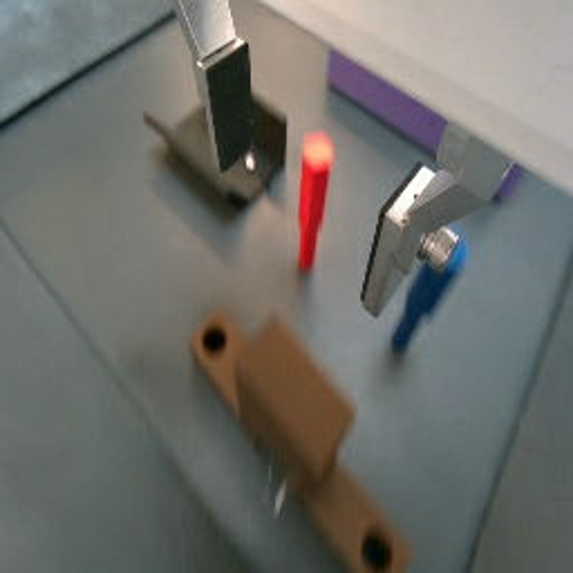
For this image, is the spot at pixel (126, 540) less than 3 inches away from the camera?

No

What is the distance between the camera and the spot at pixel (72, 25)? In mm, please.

~426 millimeters

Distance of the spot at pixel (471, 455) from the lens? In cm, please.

~26.2 centimeters

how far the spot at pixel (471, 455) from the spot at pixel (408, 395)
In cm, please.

~5.4 centimeters

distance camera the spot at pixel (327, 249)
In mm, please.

~338 millimeters

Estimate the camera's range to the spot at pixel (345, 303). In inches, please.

~12.3 inches

